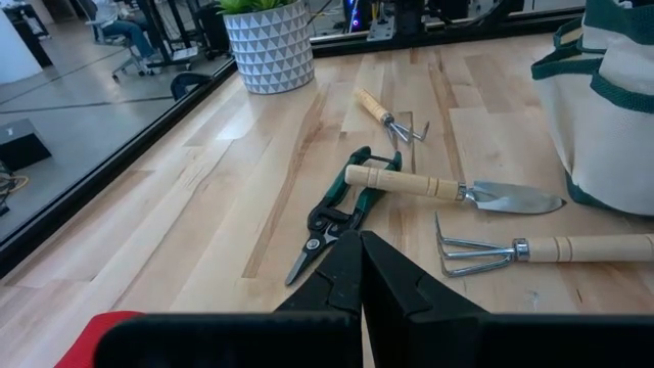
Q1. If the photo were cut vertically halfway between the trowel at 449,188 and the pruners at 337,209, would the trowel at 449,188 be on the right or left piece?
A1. right

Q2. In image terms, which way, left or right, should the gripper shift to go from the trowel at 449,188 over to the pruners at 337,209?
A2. left

